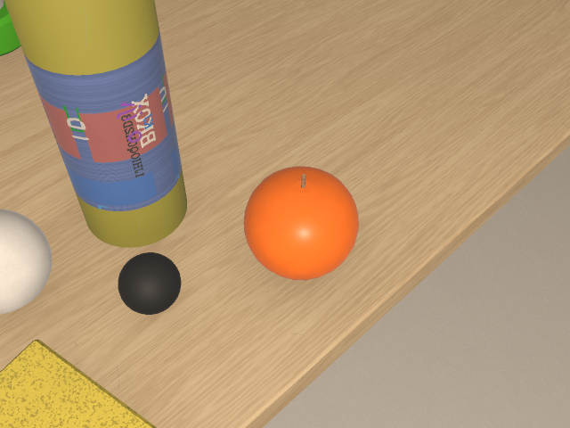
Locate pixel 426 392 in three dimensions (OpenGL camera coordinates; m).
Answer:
(0.295, -0.373, -1.253)

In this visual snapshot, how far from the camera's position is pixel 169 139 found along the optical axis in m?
0.39

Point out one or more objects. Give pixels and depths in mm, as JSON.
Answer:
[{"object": "ball", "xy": [149, 283], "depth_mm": 368}]

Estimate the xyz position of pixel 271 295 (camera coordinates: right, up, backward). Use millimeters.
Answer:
(-9, -55, -406)

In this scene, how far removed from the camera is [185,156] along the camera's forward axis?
491mm

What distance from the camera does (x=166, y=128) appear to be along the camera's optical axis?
0.38 m

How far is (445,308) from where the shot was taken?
138.5 centimetres

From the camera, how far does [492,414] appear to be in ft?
4.02

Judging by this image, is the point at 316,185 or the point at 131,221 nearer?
the point at 316,185

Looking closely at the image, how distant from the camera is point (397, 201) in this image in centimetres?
46.3

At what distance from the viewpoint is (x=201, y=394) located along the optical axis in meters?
0.36

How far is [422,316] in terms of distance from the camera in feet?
4.50

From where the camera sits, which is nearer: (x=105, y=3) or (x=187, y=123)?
(x=105, y=3)

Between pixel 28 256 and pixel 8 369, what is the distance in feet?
0.22

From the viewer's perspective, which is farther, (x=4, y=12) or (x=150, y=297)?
(x=4, y=12)

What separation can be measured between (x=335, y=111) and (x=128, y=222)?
0.22m

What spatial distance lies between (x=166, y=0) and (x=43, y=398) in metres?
0.46
